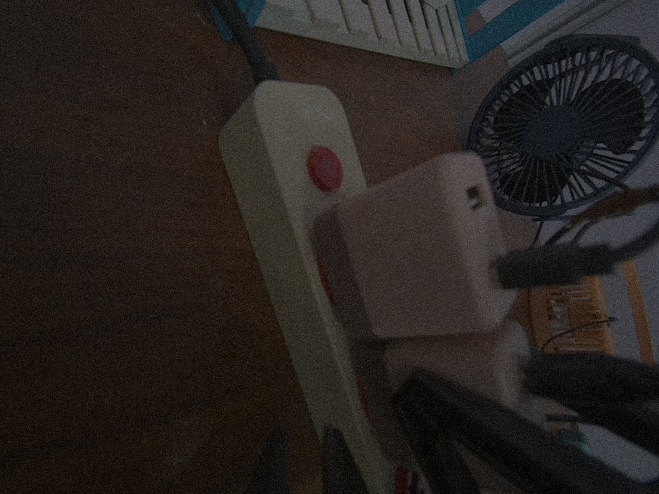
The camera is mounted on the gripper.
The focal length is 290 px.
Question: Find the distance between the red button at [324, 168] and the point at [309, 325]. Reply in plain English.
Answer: Roughly 5.7cm.

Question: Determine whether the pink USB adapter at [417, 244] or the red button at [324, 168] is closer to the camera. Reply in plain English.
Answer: the pink USB adapter

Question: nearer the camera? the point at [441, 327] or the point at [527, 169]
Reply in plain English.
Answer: Going with the point at [441, 327].

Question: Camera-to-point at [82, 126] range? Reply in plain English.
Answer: The point at [82, 126] sits about 8.4cm away.

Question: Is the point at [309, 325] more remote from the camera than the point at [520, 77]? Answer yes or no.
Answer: no

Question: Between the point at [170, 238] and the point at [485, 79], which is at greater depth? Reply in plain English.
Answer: Probably the point at [485, 79].

